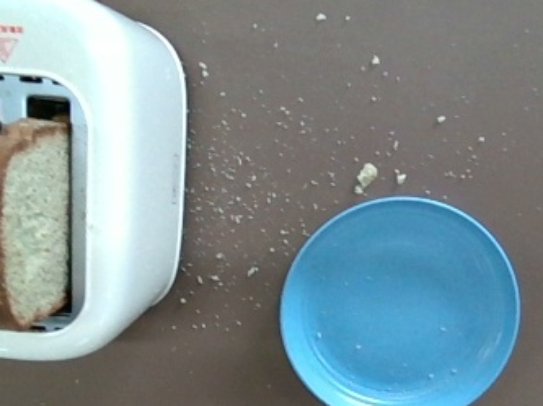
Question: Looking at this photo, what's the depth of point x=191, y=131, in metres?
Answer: 0.529

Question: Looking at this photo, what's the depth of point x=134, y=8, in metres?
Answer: 0.522

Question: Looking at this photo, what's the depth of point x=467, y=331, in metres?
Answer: 0.522

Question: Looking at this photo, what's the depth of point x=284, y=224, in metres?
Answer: 0.531

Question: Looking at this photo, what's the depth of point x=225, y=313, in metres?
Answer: 0.544

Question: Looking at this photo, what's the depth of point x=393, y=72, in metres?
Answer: 0.512

